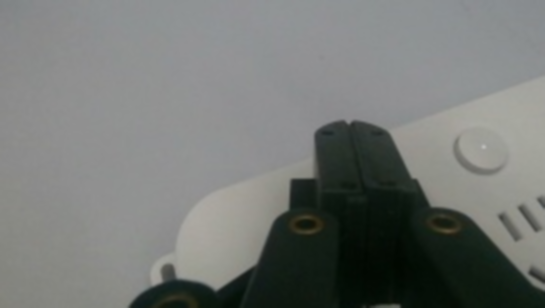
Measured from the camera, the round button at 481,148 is 11.4 cm away.
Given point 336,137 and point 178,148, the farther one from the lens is point 178,148.
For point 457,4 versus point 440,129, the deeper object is point 457,4.
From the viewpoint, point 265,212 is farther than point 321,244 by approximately 4.4 cm.
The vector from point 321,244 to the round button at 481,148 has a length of 7.3 cm.
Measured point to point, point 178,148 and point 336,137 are 8.4 cm apart.
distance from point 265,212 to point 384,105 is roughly 8.1 cm
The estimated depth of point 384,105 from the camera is 16.6 cm.
